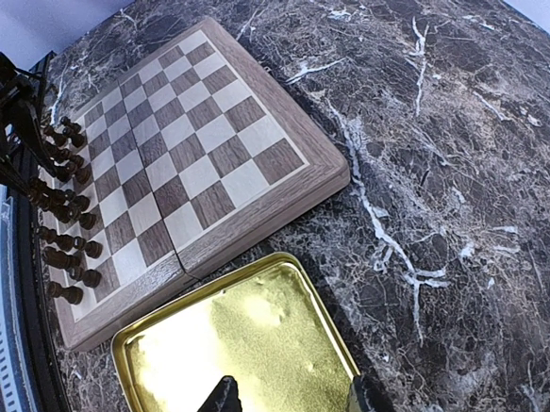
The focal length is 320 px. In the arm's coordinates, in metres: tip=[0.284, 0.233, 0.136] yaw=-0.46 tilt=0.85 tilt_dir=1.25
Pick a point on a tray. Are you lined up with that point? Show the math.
Tray: pixel (257, 325)
Going straight down, the gripper lands at: (324, 370)
Gap right in the image ~ -0.049 m
Gap up in the image ~ 0.033 m
Image right, in the arm's axes = (cos(yaw), sin(yaw)) = (cos(-0.46), sin(-0.46)) = (0.896, -0.444)
Image up, in the arm's axes = (-sin(yaw), cos(yaw)) = (0.444, 0.896)
Move = gap right * image right + gap up * image up = -0.049 * (0.896, -0.444) + 0.033 * (0.444, 0.896) = (-0.029, 0.051) m
Goal = tip + move = (0.284, 0.233) + (-0.029, 0.051) = (0.255, 0.284) m
Length of the move = sqrt((-0.029)**2 + 0.051**2) = 0.059 m
Lined up (within 0.02 m)? 0.059 >= 0.02, so no
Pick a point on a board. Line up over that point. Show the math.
Board: pixel (206, 157)
Going straight down, the gripper lands at: (324, 370)
Gap right in the image ~ -0.090 m
Gap up in the image ~ 0.164 m
Image right, in the arm's axes = (cos(yaw), sin(yaw)) = (cos(-0.46), sin(-0.46)) = (0.896, -0.444)
Image up, in the arm's axes = (-sin(yaw), cos(yaw)) = (0.444, 0.896)
Move = gap right * image right + gap up * image up = -0.090 * (0.896, -0.444) + 0.164 * (0.444, 0.896) = (-0.008, 0.187) m
Goal = tip + move = (0.284, 0.233) + (-0.008, 0.187) = (0.276, 0.420) m
Length of the move = sqrt((-0.008)**2 + 0.187**2) = 0.187 m
Lined up already (within 0.02 m)? 0.187 >= 0.02, so no
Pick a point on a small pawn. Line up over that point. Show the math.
Small pawn: pixel (66, 122)
Going straight down, the gripper lands at: (324, 370)
Gap right in the image ~ -0.282 m
Gap up in the image ~ 0.240 m
Image right, in the arm's axes = (cos(yaw), sin(yaw)) = (cos(-0.46), sin(-0.46)) = (0.896, -0.444)
Image up, in the arm's axes = (-sin(yaw), cos(yaw)) = (0.444, 0.896)
Move = gap right * image right + gap up * image up = -0.282 * (0.896, -0.444) + 0.240 * (0.444, 0.896) = (-0.146, 0.340) m
Goal = tip + move = (0.284, 0.233) + (-0.146, 0.340) = (0.138, 0.573) m
Length of the move = sqrt((-0.146)**2 + 0.340**2) = 0.370 m
Lined up already (within 0.02 m)? 0.370 >= 0.02, so no
